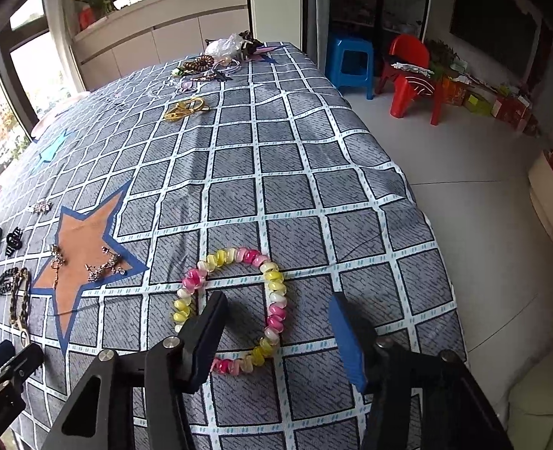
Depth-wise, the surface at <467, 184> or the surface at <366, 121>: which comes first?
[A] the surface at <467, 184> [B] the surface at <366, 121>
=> A
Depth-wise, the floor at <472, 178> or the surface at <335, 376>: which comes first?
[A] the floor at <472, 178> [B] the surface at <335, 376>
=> B
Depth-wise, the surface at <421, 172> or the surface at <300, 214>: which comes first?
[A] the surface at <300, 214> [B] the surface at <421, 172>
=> A
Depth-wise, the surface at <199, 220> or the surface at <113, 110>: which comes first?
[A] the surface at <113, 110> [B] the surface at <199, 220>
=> B
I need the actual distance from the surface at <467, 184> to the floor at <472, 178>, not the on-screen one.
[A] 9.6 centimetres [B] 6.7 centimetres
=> A
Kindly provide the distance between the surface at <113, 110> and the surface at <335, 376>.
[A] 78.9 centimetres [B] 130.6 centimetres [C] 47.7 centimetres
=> C
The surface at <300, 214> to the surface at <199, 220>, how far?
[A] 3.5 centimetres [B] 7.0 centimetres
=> B
